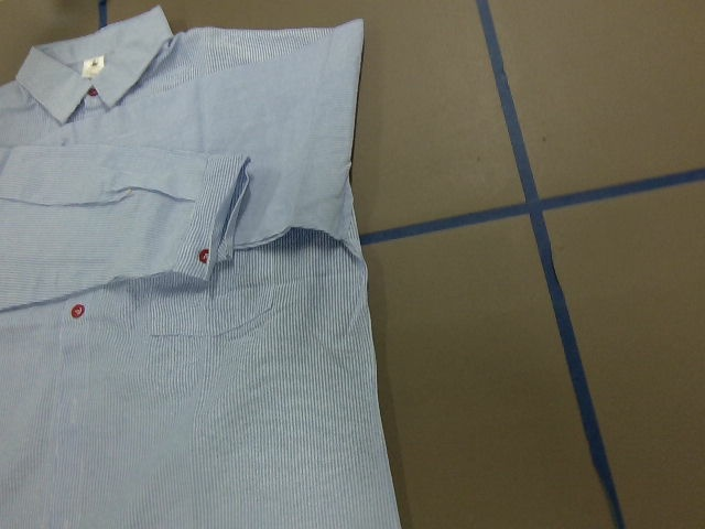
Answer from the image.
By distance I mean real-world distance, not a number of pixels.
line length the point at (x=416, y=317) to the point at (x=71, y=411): 11.9 inches
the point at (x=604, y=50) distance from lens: 17.0 inches
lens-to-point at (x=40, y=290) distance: 18.6 inches
